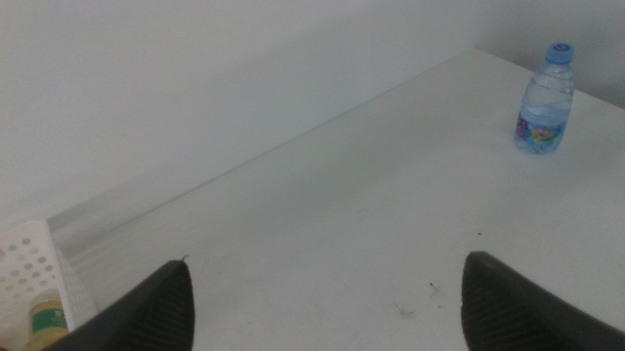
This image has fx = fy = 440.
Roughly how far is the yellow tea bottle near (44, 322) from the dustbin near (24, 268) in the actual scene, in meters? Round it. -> 0.07
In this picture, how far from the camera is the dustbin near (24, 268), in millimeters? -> 514
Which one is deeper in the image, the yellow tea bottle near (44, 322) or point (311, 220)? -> point (311, 220)
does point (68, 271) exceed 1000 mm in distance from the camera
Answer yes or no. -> no
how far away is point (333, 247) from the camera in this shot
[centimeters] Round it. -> 59
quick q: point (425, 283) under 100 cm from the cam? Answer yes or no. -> yes
